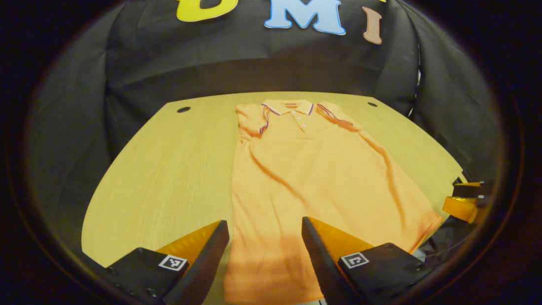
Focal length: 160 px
**Which is farther out, the spot at (180, 112) or the spot at (331, 216)?**
Looks like the spot at (180, 112).

**Please report the distance between the lens and the spot at (288, 207).**
Somewhere near 22.9 cm.

**Can you tell how far the spot at (226, 184) is from the camera?**
It's roughly 26.8 cm from the lens.

**Pick the farther one: the spot at (346, 128) or the spot at (244, 89).**
The spot at (244, 89), I'd say.

